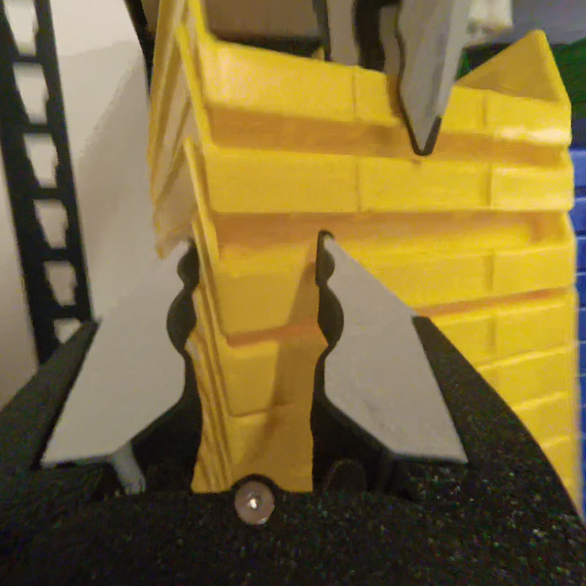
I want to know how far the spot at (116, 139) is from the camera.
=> 0.713m
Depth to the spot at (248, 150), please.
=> 0.133m
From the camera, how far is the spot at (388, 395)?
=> 0.076m
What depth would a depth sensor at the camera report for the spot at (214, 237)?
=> 0.127m
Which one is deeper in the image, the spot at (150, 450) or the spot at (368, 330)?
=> The spot at (368, 330)
